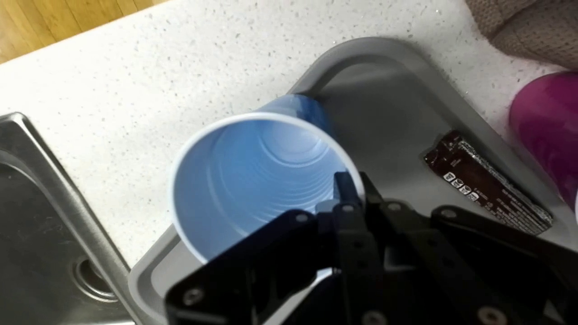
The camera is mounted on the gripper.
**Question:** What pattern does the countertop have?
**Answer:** Small speckles

**Question:** Could you tell me whether the brown wrapped bar @ column 488, row 183 would fit into a gap 2.1 in wide? Reply YES or NO.
**Answer:** YES

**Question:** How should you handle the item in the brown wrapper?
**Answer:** Grip it gently so that you don't crush it or tear the wrapper.

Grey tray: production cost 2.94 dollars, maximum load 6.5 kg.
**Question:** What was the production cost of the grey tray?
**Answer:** 2.94 dollars

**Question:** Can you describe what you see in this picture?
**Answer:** A black gripper is at a light blue cup over a grey tray holding a brown wrapped item, on a speckled white counter beside a metal sink.

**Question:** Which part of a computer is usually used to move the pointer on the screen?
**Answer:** The mouse or touchpad

